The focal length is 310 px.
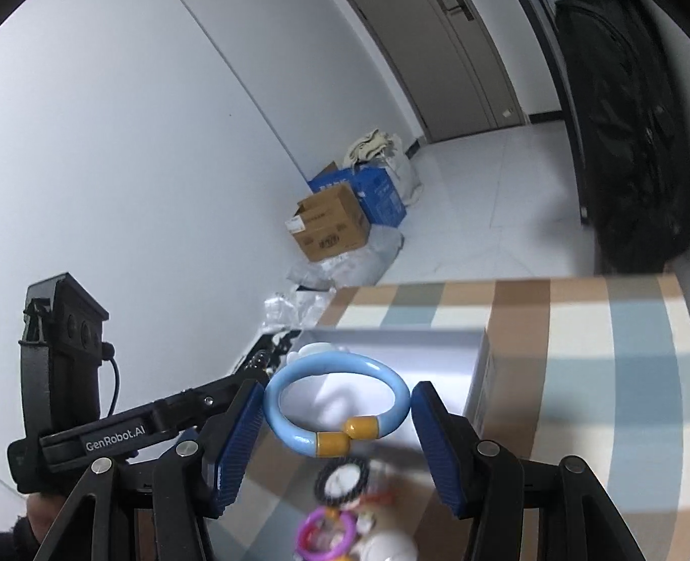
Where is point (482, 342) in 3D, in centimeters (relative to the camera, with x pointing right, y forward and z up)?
(9.4, 19.4, -4.1)

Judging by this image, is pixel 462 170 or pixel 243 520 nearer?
pixel 243 520

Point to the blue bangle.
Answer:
(335, 402)

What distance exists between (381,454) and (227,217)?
1.054 m

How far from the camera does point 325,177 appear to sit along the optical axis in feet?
4.451

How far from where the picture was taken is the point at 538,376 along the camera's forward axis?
0.683ft

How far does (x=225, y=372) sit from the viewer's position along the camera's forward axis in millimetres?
1045

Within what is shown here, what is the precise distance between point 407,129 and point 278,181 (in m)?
1.496

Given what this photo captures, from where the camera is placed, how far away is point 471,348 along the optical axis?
0.222m

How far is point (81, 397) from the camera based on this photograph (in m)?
0.120

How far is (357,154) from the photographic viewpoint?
1402mm

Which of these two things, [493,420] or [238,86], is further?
[238,86]

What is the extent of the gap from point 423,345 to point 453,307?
95 millimetres

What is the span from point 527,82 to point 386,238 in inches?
67.75

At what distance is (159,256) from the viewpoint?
885mm

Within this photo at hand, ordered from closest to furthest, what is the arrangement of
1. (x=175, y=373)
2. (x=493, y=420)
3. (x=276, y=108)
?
(x=493, y=420) → (x=175, y=373) → (x=276, y=108)

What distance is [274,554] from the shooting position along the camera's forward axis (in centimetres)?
17.9

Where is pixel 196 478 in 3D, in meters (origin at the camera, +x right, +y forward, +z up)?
(-0.038, 0.060, -0.049)
